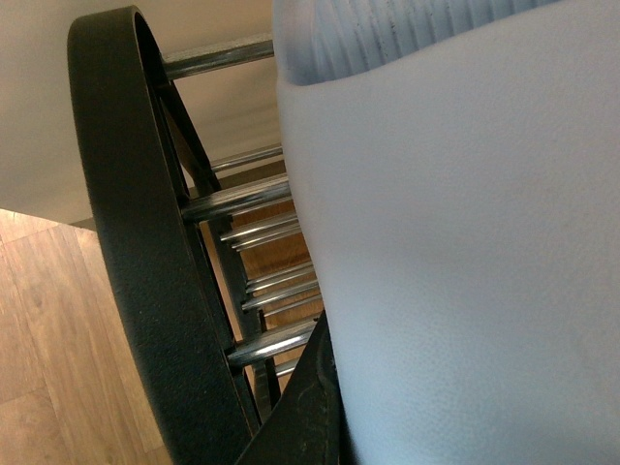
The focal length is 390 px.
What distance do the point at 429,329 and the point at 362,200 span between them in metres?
0.024

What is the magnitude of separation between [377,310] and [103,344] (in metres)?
0.653

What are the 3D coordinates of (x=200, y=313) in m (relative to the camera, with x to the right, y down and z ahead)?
(-0.022, 0.016, 0.079)

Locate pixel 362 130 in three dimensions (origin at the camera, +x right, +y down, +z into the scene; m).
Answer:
(0.009, -0.018, 0.066)

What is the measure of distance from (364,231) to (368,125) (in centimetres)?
1.8

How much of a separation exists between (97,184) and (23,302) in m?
0.652

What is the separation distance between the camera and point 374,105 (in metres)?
0.065

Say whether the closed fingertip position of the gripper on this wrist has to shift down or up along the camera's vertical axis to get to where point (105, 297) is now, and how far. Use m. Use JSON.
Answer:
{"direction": "down", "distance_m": 0.074}

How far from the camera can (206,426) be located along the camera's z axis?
79 mm

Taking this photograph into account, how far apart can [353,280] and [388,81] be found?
1.35 inches

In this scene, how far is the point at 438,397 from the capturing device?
0.197 ft

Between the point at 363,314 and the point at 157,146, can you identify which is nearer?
the point at 363,314

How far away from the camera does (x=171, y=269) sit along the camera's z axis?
80mm

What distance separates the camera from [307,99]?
0.072 meters

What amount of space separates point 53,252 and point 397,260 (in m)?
0.680

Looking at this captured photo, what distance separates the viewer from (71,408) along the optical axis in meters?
0.590

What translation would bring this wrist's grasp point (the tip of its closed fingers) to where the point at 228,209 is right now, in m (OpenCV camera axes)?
(-0.032, -0.029, 0.008)

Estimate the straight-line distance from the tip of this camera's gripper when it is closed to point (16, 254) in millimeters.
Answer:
674

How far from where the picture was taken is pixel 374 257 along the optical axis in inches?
2.56

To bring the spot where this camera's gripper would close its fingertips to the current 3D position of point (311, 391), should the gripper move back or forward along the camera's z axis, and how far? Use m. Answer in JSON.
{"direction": "back", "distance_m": 0.034}

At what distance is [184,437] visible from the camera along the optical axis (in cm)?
7.8

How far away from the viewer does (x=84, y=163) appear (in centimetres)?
8.5

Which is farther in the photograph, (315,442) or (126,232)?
(126,232)

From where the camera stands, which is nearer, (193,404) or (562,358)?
(562,358)

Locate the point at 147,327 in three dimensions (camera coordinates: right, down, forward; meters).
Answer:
(-0.033, 0.018, 0.077)
